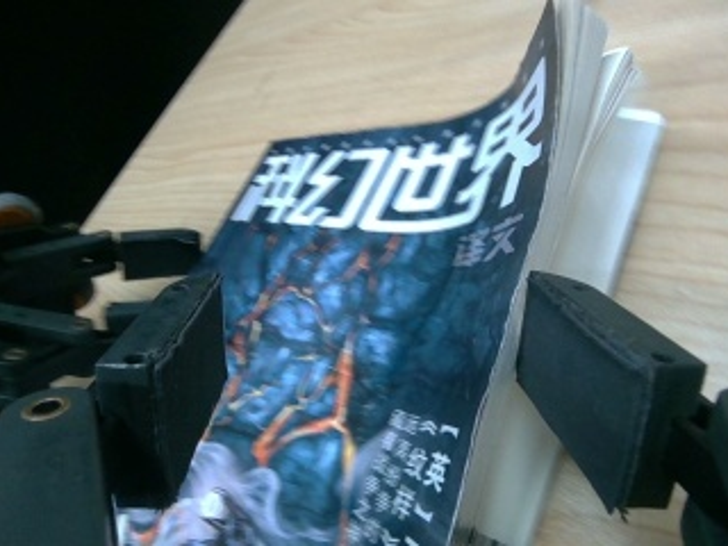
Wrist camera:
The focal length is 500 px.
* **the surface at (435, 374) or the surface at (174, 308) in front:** surface at (174, 308)
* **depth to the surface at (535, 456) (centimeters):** 11.4
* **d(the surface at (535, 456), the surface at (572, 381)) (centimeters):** 4.2
